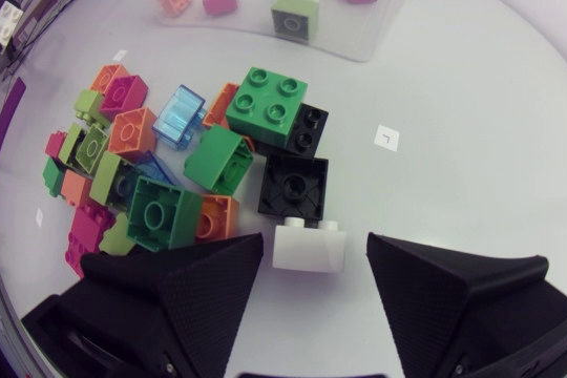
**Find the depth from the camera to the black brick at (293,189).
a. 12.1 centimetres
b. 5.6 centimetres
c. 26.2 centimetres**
a. 12.1 centimetres

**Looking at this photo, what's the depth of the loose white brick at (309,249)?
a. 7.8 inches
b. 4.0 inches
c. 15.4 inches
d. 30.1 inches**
b. 4.0 inches

